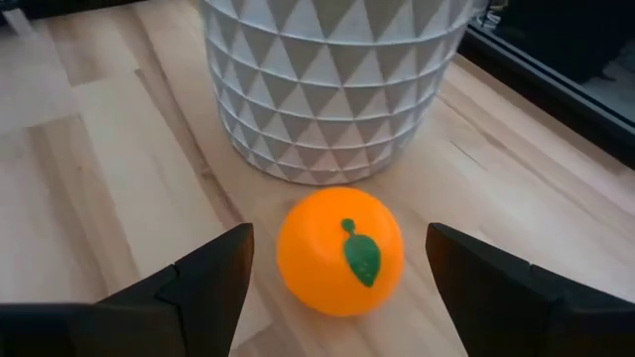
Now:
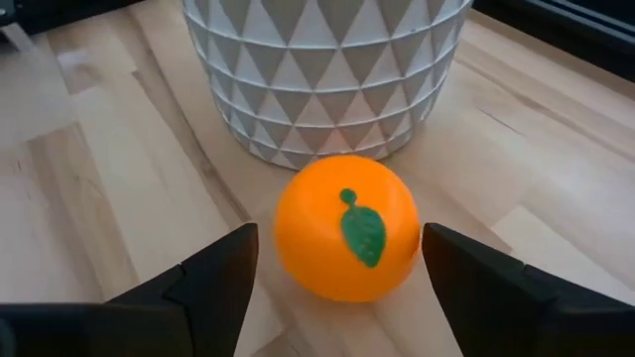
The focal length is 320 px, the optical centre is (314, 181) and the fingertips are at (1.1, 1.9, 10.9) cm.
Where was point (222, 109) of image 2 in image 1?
[227, 121]
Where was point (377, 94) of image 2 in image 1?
[368, 126]
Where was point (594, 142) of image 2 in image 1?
[542, 181]
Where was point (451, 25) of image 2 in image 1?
[434, 75]
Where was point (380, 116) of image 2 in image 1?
[368, 143]
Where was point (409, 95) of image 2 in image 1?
[393, 128]
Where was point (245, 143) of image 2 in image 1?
[244, 152]
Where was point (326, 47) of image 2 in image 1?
[332, 85]
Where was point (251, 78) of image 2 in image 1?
[262, 101]
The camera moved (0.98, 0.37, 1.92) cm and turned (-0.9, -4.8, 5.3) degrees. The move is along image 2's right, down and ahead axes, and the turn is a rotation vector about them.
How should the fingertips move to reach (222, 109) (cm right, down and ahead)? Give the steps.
Match in image 1: (227, 121)
Lens distortion: small
With the camera's turn undone = (227, 121) rotated by (0.9, 4.8, -5.3) degrees = (250, 124)
Shift in x = 250 - 222 = 28 px
Pixels from centre = 250 - 314 = -64 px
Depth = (focal length * move right - pixels from centre * move ahead) / shift = (320 * 0.98 - (-64) * 1.92) / 28 = (313.6 - (-122.88)) / 28 = 436.48 / 28 = 15.6 cm
Right of the camera = (x - centre x) * depth / focal length = (222 - 314) * 15.6 / 320 = -4.5 cm
Down from the camera = (y - centre y) * depth / focal length = (109 - 181) * 15.6 / 320 = -3.5 cm
Offset = (right, down, depth) - fingertips = (-4.5, -3.5, 15.6) - (1.1, 1.9, 10.9) = (-5.6, -5.4, 4.7) cm
Would closing now pinch that exact spot? no
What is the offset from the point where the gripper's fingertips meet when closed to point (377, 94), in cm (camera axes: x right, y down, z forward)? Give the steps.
Match in image 1: (368, 126)
Lens distortion: small
With the camera's turn undone = (368, 126) rotated by (0.9, 4.8, -5.3) degrees = (390, 114)
Shift in y = 114 - 94 = 20 px
Pixels from centre = 114 - 181 = -67 px
Depth = (focal length * move down - pixels from centre * move ahead) / shift = (320 * 0.37 - (-67) * 1.92) / 20 = (118.4 - (-128.64)) / 20 = 247.04 / 20 = 12.4 cm
Right of the camera = (x - centre x) * depth / focal length = (377 - 314) * 12.4 / 320 = 2.4 cm
Down from the camera = (y - centre y) * depth / focal length = (94 - 181) * 12.4 / 320 = -3.4 cm
Offset = (right, down, depth) - fingertips = (2.4, -3.4, 12.4) - (1.1, 1.9, 10.9) = (1.3, -5.3, 1.5) cm
Would closing now pinch that exact spot? no
